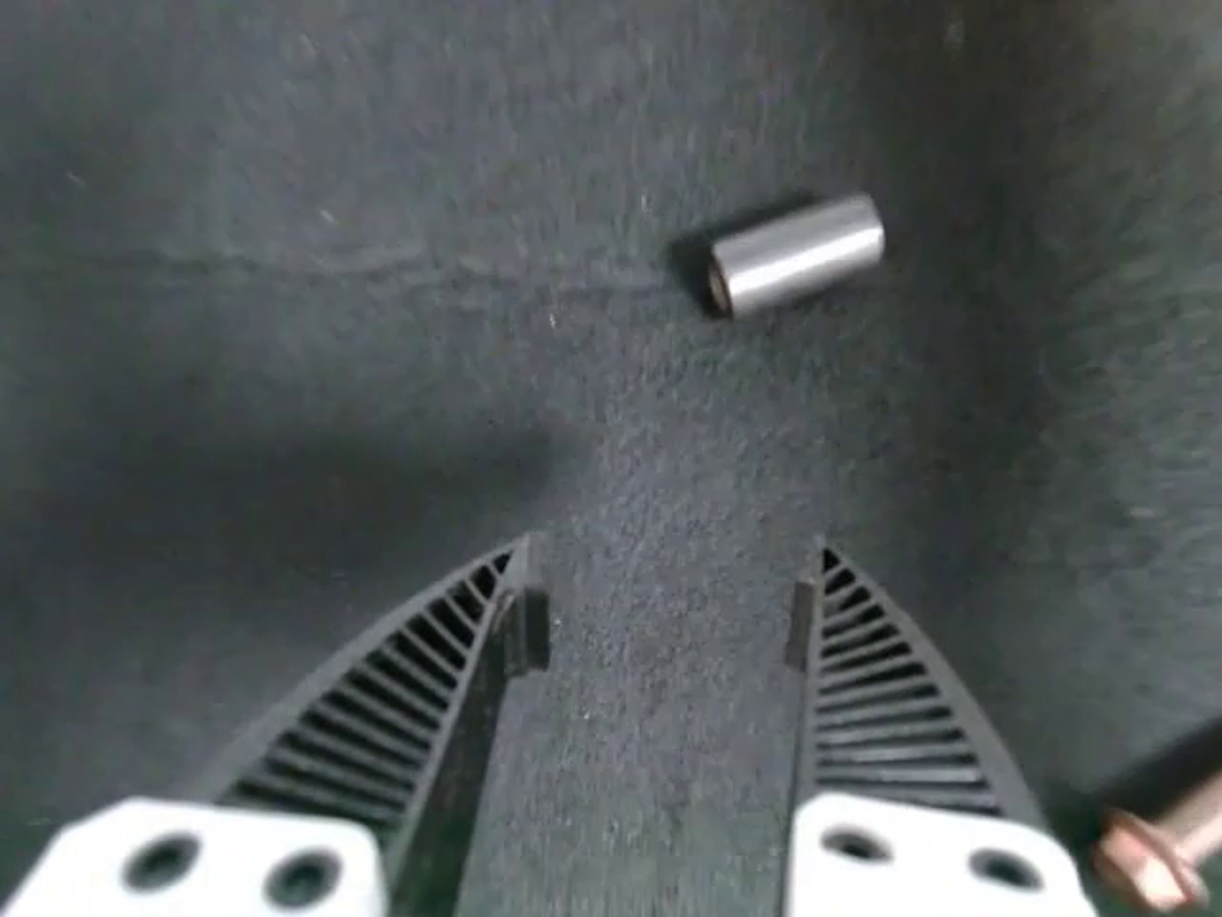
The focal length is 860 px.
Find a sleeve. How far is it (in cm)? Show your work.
Pixel: (799, 255)
Endpoints: (708, 286), (880, 223)
Apparent span = sqrt((880 - 708)^2 + (286 - 223)^2) = 183 px
True span ≈ 3.8 cm
Distance from the camera = focal length * true span / apparent span = 860 * 3.8 / 183 = 17.9 cm
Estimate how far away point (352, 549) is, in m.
0.187
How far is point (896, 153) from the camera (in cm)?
19.8
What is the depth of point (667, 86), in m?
0.204
